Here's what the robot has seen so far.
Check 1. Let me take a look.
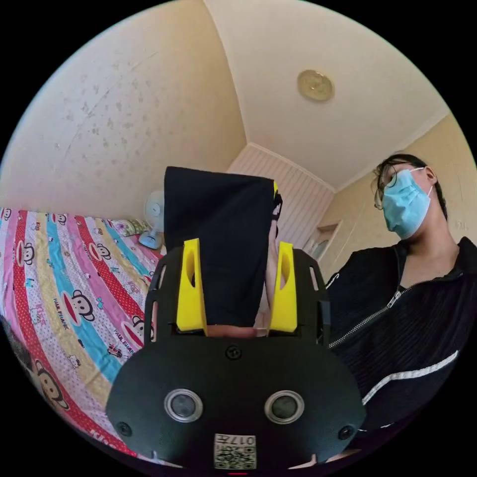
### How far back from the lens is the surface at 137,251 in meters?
approx. 1.13 metres

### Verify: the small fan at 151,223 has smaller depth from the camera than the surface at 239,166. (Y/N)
Y

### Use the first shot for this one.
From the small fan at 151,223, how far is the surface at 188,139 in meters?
approx. 1.18 metres

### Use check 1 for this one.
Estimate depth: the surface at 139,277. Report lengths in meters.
approx. 0.89 metres

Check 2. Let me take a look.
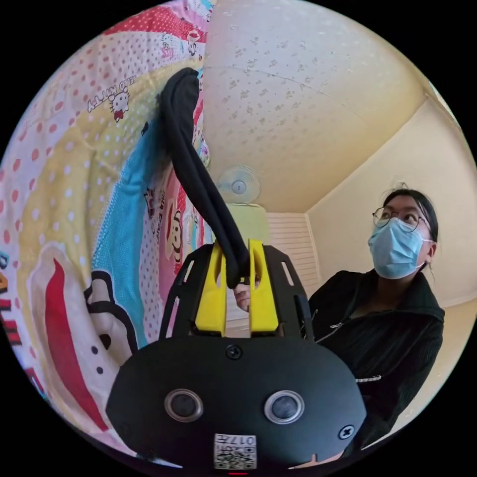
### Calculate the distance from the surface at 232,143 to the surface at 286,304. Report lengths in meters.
approx. 1.72 metres

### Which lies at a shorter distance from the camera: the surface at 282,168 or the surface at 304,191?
the surface at 282,168

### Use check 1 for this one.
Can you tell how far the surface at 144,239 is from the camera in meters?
approx. 1.33 metres

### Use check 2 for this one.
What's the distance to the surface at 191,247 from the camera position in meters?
approx. 0.78 metres

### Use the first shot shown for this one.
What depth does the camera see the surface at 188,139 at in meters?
approx. 1.45 metres

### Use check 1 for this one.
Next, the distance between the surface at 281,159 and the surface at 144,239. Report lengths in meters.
approx. 3.05 metres

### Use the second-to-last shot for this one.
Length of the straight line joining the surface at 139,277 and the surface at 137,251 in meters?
approx. 0.37 metres

